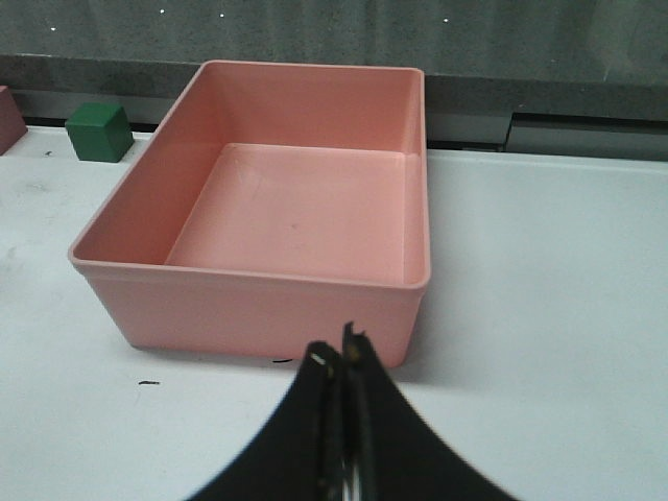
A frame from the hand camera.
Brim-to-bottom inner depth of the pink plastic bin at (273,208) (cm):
9.8 cm
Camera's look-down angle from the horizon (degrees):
44 degrees
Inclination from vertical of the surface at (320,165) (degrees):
89 degrees
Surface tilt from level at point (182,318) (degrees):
86 degrees
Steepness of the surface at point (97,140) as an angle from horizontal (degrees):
89 degrees
